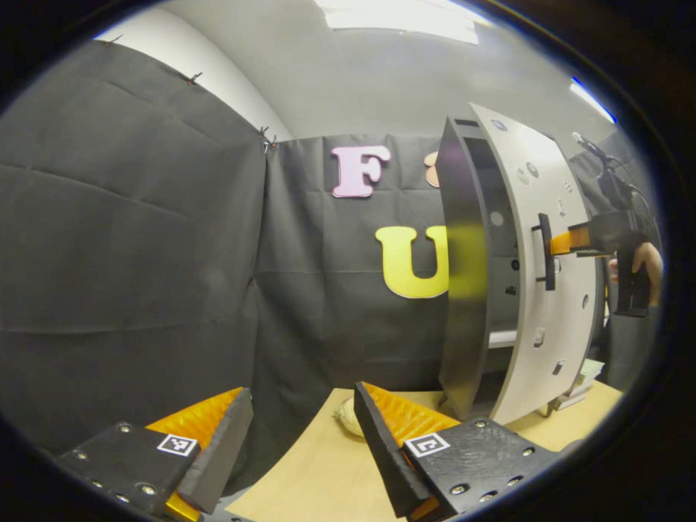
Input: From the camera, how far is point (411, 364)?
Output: About 35.2 inches.
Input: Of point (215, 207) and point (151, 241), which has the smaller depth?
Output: Point (151, 241), by the look of it.
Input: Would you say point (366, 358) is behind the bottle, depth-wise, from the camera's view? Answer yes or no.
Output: No bottle in view, so I can't say.
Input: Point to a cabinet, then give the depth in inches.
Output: (462, 294), 24.6 inches
